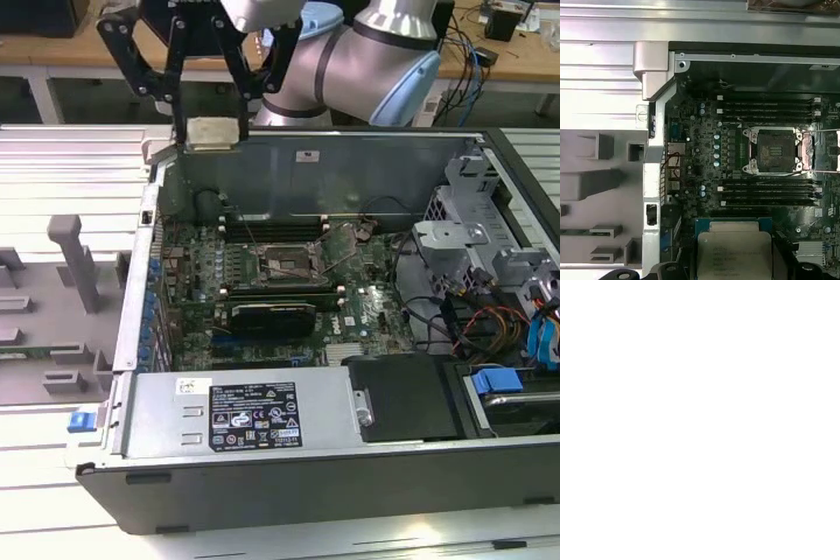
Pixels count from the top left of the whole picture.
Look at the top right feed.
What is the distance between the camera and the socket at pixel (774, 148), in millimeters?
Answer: 394 millimeters
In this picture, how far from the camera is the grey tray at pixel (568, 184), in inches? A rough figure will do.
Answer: 11 inches
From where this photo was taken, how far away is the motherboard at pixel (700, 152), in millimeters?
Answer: 400 millimeters
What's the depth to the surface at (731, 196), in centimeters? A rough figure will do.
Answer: 39 centimeters
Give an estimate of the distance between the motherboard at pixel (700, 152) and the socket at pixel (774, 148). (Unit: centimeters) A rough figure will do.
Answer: 11 centimeters
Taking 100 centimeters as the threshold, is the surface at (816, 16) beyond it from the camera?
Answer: no
